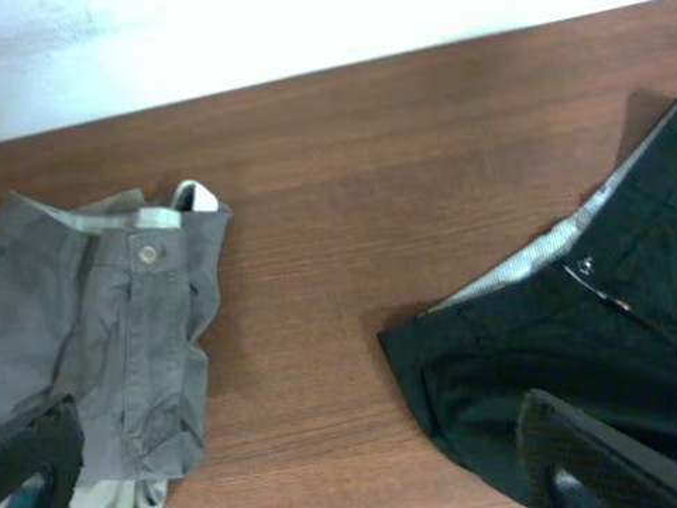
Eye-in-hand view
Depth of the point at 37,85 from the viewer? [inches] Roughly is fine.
Roughly 19 inches.
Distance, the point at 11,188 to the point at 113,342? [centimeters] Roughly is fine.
Somewhere around 31 centimeters.
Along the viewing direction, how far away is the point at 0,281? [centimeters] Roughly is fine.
That's 38 centimeters.
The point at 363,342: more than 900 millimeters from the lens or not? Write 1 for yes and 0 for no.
0
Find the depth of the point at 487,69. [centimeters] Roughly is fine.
Estimated at 55 centimeters.
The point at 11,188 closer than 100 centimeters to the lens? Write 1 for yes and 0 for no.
1
